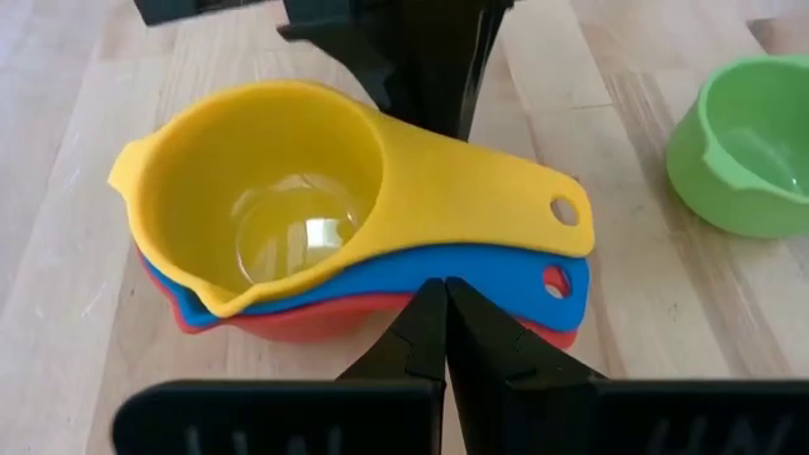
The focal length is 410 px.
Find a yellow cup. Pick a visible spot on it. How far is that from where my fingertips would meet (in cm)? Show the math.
Where the fingertips would meet: pixel (445, 303), depth ≈ 11.0 cm
Yellow cup: pixel (285, 183), depth ≈ 15.6 cm
Ahead = object depth − fingertip depth = 15.6 − 11.0 = 4.6 cm
Right of the fingertips ≈ -5.7 cm
Down from the fingertips ≈ -3.7 cm
Distance = √(ahead² + right² + down²) = √(4.6² + (-5.7)² + (-3.7)²) = 8.2 cm
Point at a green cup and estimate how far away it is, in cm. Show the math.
Position in the image: (765, 140)
Edges: (737, 62), (737, 233)
Span in the image = 233 − 62 = 171 px
True span ≈ 7.0 cm
Distance from the camera = focal length × true span ÷ span in the image = 410 × 7.0 ÷ 171 = 16.8 cm
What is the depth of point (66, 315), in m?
0.165
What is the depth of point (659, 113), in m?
0.206
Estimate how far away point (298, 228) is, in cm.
15.5
